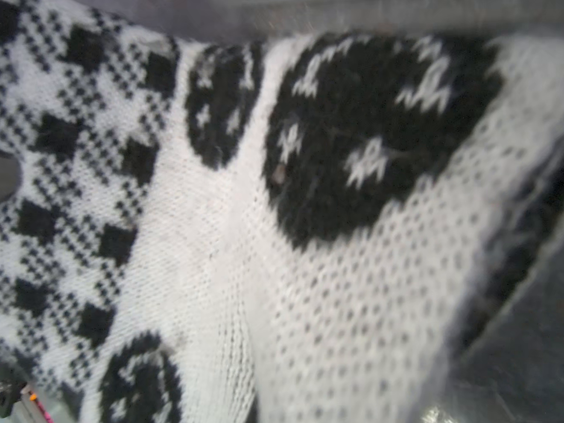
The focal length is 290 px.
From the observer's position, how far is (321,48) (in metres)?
0.096

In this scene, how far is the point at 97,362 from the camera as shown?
16.4cm

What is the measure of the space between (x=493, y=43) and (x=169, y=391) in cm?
17.3

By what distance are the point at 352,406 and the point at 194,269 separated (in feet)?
0.355

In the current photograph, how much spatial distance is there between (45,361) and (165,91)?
0.161m

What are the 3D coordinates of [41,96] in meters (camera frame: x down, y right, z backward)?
(-0.059, -0.131, -0.162)

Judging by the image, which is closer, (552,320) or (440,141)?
(440,141)

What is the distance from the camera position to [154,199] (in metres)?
0.157

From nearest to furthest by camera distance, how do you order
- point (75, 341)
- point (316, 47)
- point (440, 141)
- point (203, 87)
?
point (440, 141)
point (316, 47)
point (203, 87)
point (75, 341)

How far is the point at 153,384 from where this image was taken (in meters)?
0.148

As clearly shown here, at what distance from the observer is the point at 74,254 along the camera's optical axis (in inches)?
6.38

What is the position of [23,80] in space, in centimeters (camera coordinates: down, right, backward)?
(-6.6, -13.9, -16.0)

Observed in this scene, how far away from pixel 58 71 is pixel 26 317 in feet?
0.427

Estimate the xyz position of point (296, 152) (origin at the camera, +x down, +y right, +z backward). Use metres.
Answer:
(-0.017, 0.005, -0.090)

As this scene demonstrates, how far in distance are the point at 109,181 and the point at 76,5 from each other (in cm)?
9.5

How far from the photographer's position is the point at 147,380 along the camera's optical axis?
0.492ft

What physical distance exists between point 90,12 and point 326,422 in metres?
0.213

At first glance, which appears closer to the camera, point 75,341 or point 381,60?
point 381,60

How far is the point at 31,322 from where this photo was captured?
17.1 cm

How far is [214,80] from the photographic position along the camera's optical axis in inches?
5.68

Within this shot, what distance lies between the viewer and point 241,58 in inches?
5.60

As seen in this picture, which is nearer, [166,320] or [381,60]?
[381,60]

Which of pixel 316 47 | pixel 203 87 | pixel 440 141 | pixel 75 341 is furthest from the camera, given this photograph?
pixel 75 341
